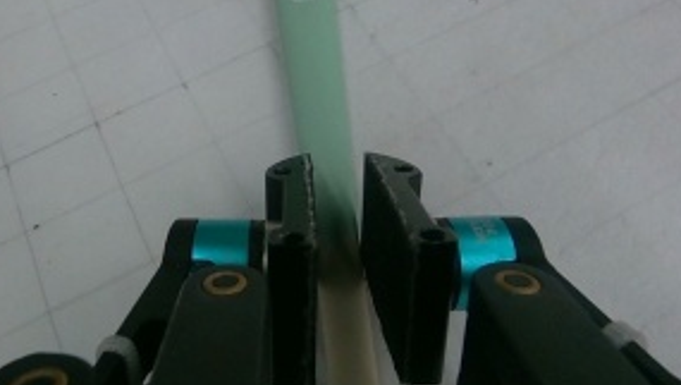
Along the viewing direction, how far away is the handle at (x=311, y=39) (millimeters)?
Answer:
130mm
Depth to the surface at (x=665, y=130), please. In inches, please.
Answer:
4.9in
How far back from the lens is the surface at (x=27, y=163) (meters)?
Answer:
0.117m
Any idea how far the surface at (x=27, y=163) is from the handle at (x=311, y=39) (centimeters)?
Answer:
7.6cm
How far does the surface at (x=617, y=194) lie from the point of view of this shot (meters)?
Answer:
0.118m
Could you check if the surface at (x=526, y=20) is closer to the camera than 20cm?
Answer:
Yes
